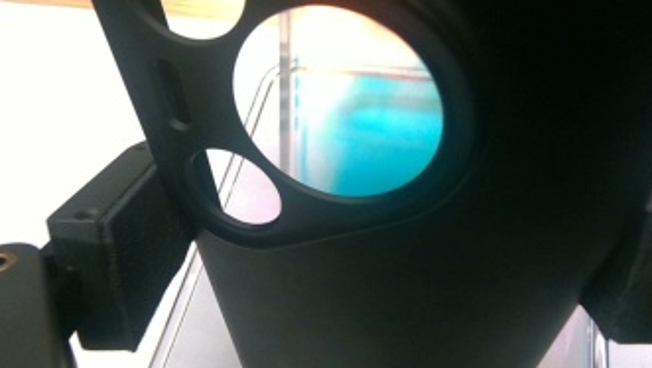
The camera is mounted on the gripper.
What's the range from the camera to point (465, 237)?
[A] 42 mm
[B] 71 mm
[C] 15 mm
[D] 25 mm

B

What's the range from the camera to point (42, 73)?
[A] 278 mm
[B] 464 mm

A

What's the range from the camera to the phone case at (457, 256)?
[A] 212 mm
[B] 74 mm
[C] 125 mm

B

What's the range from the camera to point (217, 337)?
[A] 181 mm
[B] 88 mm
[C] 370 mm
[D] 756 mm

A

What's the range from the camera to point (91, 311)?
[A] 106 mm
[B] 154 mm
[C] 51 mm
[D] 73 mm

D

